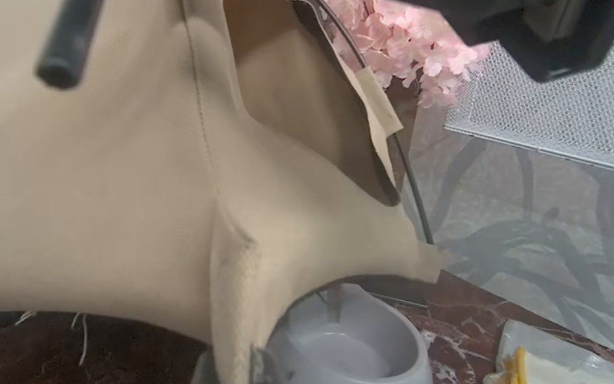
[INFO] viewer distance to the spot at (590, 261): 0.685 metres.
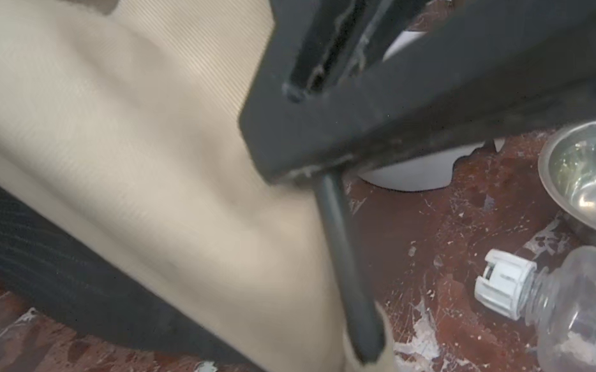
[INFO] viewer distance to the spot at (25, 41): 0.102 metres.
